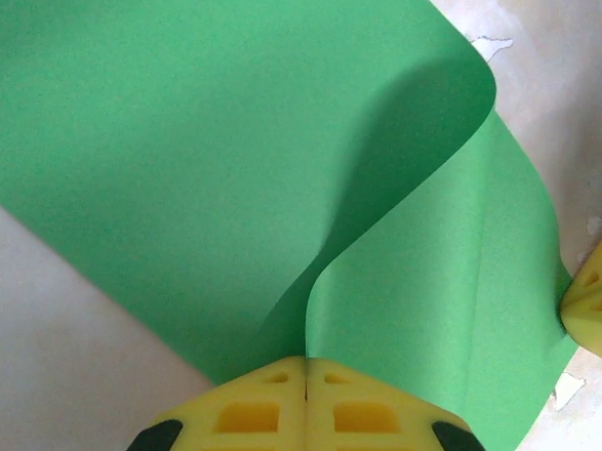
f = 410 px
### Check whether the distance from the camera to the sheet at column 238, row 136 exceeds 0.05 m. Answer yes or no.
yes

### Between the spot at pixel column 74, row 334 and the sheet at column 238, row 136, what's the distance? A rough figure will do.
around 0.05 m

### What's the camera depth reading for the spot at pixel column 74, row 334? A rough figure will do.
around 0.08 m

